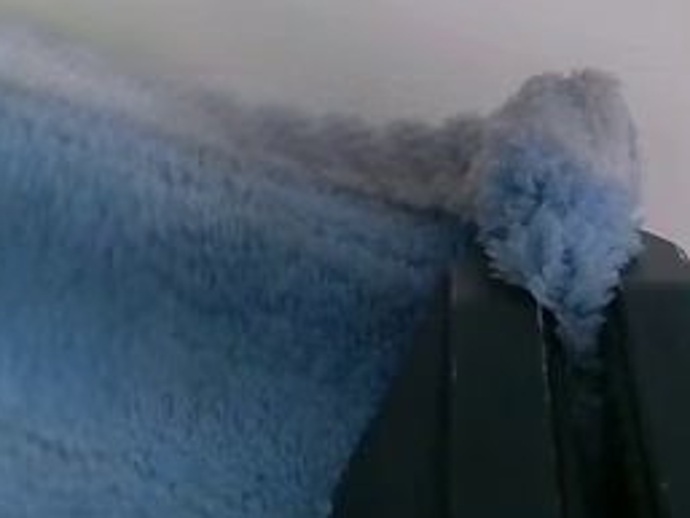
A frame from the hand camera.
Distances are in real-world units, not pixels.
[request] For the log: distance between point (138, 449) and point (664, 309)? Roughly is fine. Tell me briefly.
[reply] 0.05 meters or so.
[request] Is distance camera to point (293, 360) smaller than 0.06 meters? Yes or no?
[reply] No.
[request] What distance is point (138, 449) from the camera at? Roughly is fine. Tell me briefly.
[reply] About 0.10 meters from the camera.
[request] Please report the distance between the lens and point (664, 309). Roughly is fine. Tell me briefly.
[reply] Estimated at 0.07 meters.
